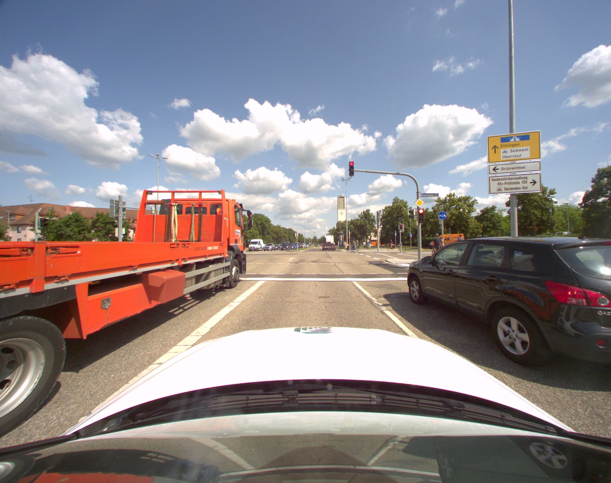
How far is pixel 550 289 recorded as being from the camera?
2420mm

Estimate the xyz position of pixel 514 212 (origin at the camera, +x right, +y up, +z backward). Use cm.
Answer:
(3186, 430, -3553)

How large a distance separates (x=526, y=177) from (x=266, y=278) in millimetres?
11751

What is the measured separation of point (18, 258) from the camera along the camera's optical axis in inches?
149

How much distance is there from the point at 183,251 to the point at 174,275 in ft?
1.51

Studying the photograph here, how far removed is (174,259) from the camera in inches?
158

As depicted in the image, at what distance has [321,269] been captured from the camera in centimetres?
1217

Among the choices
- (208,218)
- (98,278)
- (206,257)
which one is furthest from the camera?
(208,218)

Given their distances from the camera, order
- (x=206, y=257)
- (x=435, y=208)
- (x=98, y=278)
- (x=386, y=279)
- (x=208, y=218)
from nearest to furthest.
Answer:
1. (x=98, y=278)
2. (x=206, y=257)
3. (x=208, y=218)
4. (x=386, y=279)
5. (x=435, y=208)

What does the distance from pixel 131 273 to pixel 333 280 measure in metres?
6.50

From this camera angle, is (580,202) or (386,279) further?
(580,202)

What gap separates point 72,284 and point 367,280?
7920mm

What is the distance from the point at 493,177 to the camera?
10018 millimetres

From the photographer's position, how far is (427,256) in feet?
15.9

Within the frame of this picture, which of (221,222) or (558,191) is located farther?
(558,191)

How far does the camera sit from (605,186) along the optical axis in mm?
34151

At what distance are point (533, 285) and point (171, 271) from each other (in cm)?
540

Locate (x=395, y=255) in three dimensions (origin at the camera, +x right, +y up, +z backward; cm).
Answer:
(788, -140, -2102)

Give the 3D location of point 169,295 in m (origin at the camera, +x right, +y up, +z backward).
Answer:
(-2.42, -0.95, -3.94)

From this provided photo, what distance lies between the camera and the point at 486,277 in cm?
324

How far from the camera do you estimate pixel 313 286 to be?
24.1 ft

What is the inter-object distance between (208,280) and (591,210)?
54.5 metres

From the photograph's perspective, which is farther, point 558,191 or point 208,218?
point 558,191
